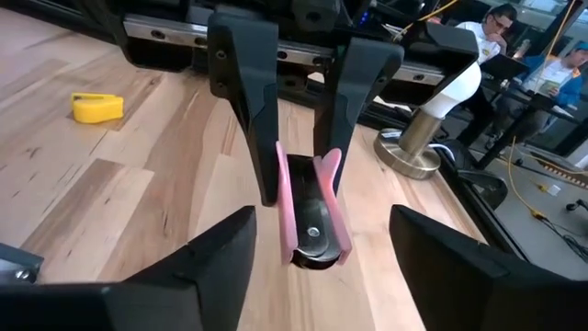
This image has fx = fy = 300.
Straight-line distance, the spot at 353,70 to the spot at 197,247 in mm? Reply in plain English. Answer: About 110 millimeters.
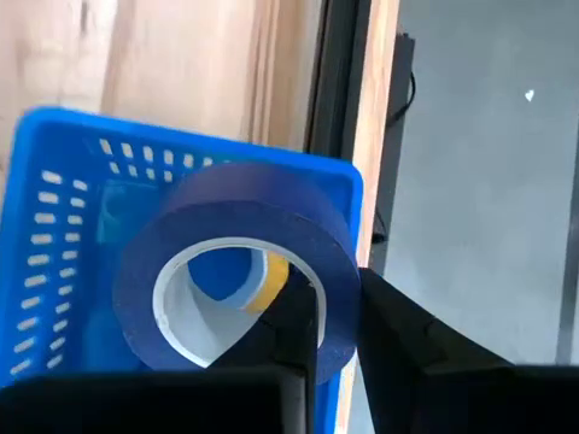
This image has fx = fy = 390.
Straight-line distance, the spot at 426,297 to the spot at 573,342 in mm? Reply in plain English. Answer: About 694 millimeters.
